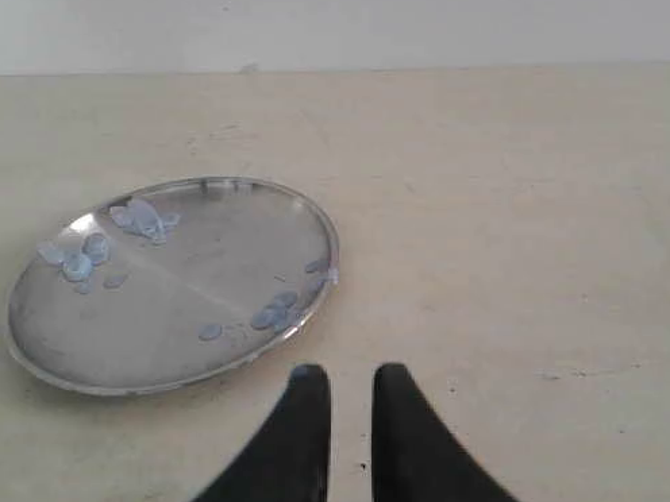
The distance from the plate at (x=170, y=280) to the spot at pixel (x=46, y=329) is seventy-three millimetres.
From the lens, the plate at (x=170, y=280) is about four hundred thirteen millimetres away.
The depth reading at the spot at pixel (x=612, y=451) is two hundred eighty-six millimetres.
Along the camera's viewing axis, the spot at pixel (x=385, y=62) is six hundred sixty millimetres out.
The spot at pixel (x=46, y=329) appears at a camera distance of three hundred eighty-two millimetres.
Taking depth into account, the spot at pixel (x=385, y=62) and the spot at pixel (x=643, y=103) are two hundred forty-four millimetres apart.
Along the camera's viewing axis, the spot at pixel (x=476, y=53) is six hundred thirty-nine millimetres out.
